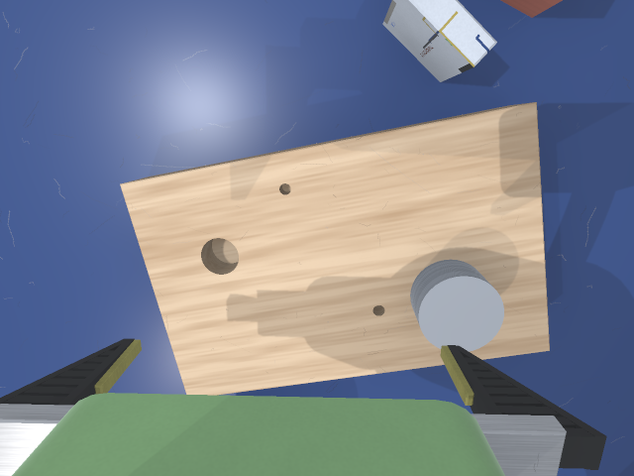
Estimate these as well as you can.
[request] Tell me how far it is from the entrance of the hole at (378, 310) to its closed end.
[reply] 1 centimeter
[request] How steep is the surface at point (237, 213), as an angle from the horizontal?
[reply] 0°
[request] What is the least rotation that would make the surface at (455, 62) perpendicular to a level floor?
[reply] 0°
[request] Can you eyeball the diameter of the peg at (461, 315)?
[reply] 4 centimeters
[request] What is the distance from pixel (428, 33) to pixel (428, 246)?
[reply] 9 centimeters
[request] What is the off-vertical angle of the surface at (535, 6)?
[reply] 0°
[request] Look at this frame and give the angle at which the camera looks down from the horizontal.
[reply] 74°
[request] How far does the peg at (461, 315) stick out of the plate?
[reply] 2 centimeters
